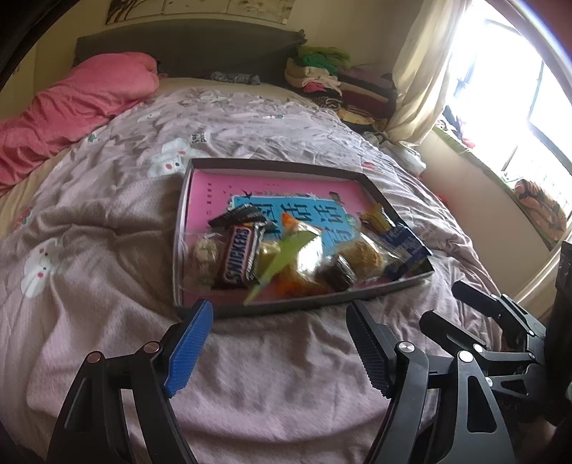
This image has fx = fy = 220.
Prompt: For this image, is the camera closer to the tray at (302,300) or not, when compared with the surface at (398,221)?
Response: Yes

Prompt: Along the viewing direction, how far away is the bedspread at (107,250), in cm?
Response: 18.6

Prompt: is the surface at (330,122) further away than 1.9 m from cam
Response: No

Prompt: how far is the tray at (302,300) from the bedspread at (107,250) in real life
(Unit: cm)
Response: 21.2

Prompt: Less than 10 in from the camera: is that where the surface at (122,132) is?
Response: No

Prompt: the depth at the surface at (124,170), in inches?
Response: 10.2

